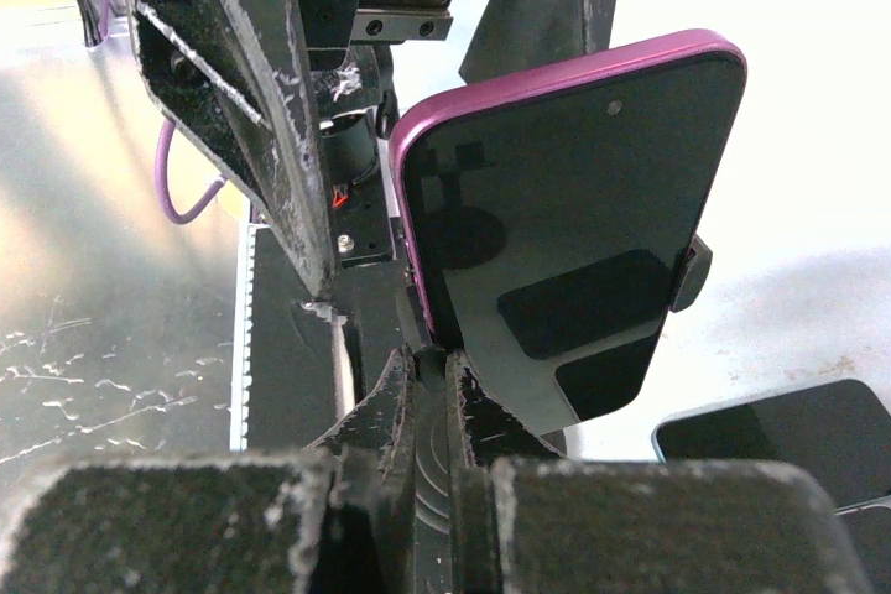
With respect to the gripper, is the purple-edged phone located on the left or on the right?
=> right
Looking at the image, is the scratched metal sheet at (71, 293) situated on the gripper's left or right?
=> left
Along the approach direction, how far must the gripper still advance to reach the scratched metal sheet at (71, 293)? Round it.
=> approximately 0.17 metres
